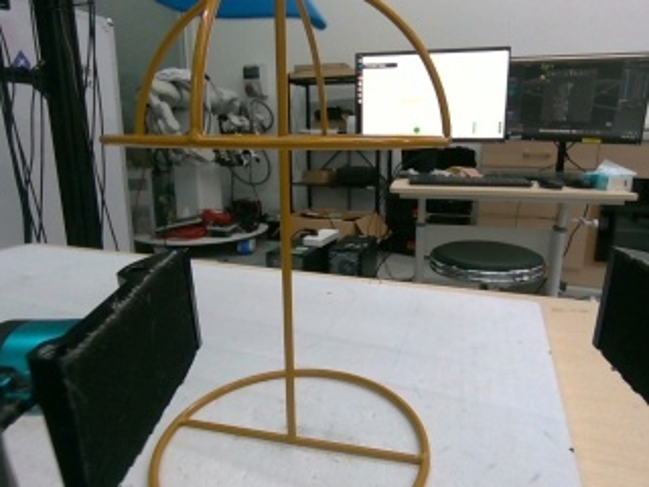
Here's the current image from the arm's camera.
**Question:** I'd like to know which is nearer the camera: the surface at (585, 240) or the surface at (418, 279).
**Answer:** The surface at (418, 279), it seems.

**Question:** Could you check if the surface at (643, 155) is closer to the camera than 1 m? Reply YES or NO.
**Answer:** NO.

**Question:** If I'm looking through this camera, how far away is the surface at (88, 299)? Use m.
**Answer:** 0.51 m from the camera.

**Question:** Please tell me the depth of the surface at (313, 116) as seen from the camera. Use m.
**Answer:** About 3.51 m from the camera.

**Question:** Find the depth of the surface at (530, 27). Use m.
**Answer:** That's 2.67 m.

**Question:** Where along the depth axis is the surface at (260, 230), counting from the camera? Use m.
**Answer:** About 3.27 m from the camera.

